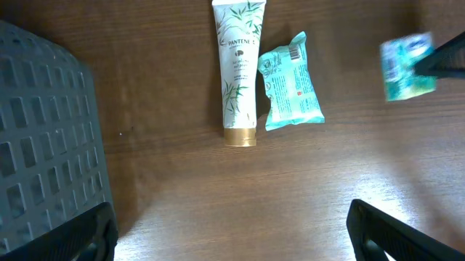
**Question:** Would at least one of these be false in the camera view: 'the teal wipes pack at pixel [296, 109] is right of the gripper', 'the gripper is left of the teal wipes pack'?
A: no
B: yes
**Answer:** A

**Question:** If the gripper moves left in the camera's view, relative to the teal wipes pack is it heading toward it or away from it?
A: toward it
B: away from it
**Answer:** B

